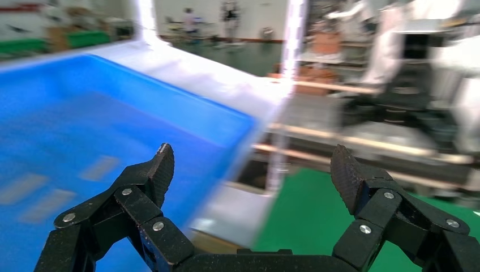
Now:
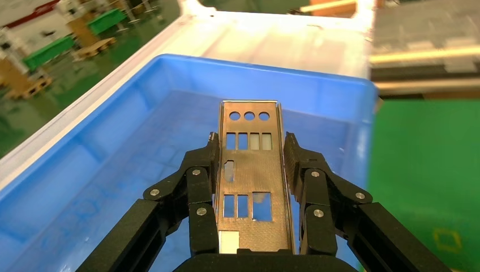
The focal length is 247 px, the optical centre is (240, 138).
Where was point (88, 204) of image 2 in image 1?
out of view
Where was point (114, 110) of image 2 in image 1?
[7, 80]
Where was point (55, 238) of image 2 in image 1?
out of view
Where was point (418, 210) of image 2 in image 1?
hidden
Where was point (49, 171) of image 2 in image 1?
out of view
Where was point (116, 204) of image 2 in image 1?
out of view
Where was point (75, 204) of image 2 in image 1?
out of view
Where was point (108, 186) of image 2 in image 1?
out of view
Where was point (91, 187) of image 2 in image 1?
out of view
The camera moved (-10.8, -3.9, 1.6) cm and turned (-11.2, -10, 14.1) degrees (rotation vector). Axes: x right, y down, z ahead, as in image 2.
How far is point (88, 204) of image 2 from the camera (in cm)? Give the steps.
Match in image 1: out of view, so can't triangulate
Estimated depth ≈ 35.9 cm
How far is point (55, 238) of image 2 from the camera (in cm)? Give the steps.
Match in image 1: out of view, so can't triangulate
Estimated depth ≈ 33.1 cm
